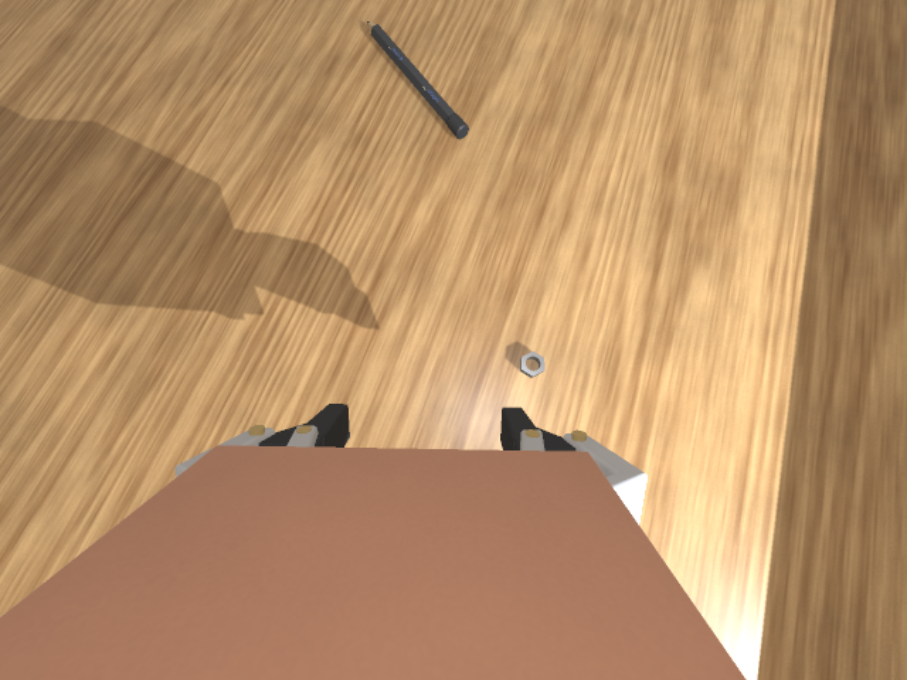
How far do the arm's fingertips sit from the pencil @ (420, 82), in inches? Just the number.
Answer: 9.9
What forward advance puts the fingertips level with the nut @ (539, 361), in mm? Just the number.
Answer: 63
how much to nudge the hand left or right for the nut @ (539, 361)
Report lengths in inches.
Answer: 2.4 right
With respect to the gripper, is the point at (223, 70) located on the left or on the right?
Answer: left
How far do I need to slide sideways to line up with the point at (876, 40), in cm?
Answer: 32.3 right
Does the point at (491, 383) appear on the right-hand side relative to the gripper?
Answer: Yes
